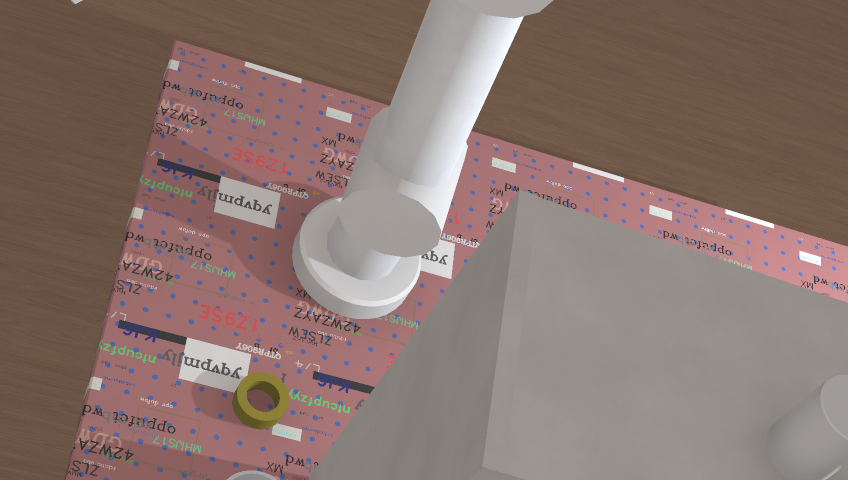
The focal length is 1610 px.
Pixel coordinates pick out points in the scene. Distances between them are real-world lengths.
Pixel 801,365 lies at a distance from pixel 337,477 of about 0.4 m.
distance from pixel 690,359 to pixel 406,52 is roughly 2.0 m
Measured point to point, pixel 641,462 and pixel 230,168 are 0.7 m apart.
